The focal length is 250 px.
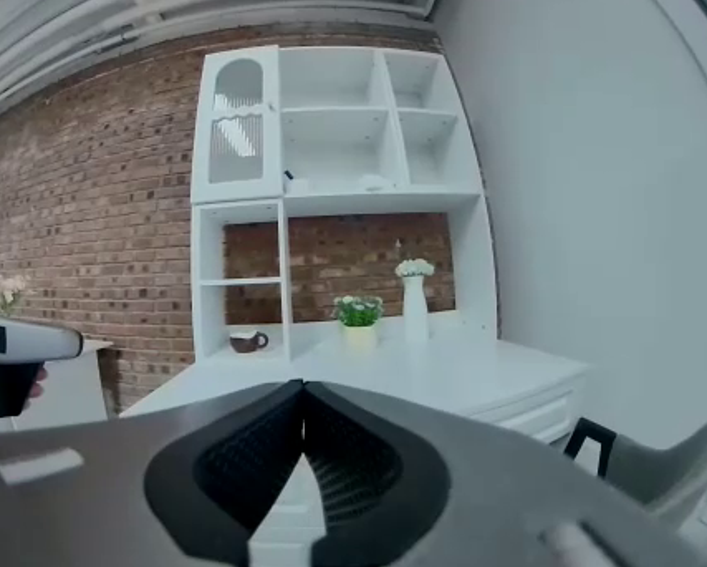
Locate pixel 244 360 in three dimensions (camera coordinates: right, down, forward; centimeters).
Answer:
(-31.8, 23.6, 68.6)

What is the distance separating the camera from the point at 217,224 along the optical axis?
2.667ft

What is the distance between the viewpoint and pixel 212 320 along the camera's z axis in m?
0.748

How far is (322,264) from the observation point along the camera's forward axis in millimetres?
1039

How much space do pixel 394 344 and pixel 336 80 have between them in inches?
43.74

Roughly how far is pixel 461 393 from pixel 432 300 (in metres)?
0.676

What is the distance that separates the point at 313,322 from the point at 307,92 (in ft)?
3.379

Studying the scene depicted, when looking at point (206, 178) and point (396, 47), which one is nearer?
point (206, 178)

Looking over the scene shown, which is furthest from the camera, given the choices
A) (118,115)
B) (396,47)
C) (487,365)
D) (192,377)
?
(396,47)

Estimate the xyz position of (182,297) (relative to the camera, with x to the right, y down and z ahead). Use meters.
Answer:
(-0.725, 0.074, 0.920)

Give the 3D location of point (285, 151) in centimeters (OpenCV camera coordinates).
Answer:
(-27.3, -55.3, 93.3)

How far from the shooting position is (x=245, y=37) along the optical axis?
94.7 centimetres

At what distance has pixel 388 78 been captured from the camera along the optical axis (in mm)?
774

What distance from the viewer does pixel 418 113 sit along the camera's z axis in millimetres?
792

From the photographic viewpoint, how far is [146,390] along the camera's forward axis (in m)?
0.881

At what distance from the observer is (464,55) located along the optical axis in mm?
986

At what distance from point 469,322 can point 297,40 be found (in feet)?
5.505

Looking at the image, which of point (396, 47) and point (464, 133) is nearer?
point (464, 133)

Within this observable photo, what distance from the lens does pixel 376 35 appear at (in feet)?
3.599

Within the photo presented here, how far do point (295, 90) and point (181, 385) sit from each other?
120.7cm

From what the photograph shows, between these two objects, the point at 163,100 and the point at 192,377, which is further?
the point at 163,100

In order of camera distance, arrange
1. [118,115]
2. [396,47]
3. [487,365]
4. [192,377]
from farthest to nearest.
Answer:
[396,47]
[118,115]
[487,365]
[192,377]

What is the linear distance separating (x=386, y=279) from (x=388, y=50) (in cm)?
96.1
